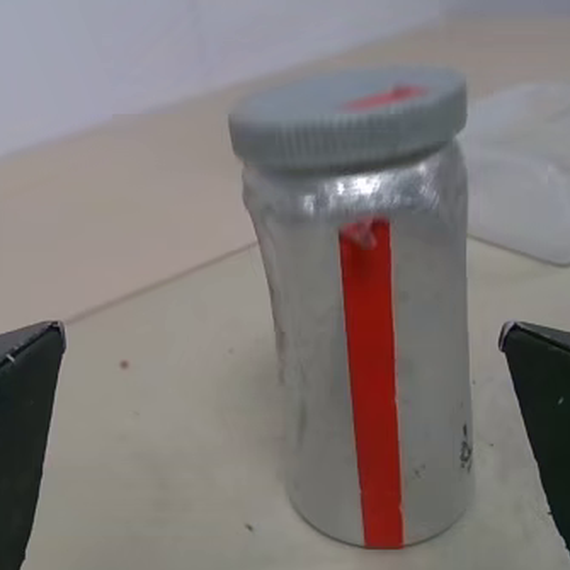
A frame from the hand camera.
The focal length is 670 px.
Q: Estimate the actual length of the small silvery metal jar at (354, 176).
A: Approximately 4.6 inches
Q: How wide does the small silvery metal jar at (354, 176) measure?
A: Approximately 1.7 inches
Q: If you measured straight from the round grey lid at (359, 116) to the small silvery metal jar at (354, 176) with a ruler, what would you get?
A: Approximately 0.4 inches
